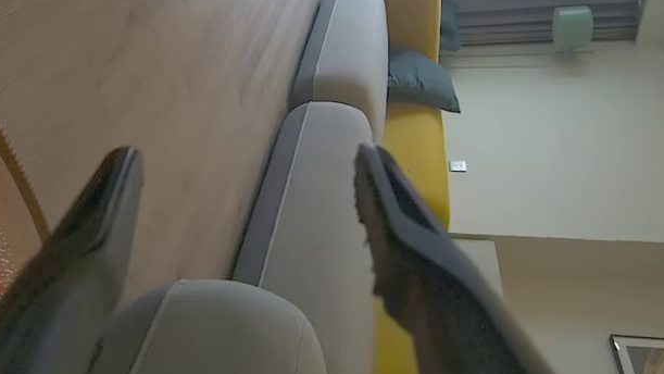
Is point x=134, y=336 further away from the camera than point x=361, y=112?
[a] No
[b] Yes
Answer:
a
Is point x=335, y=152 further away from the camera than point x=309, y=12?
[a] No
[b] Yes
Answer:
a
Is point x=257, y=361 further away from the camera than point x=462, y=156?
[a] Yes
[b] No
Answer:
b
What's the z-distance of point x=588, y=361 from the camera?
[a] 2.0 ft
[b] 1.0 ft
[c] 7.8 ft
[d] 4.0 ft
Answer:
c
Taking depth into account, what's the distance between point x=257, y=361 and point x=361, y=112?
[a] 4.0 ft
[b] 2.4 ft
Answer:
a
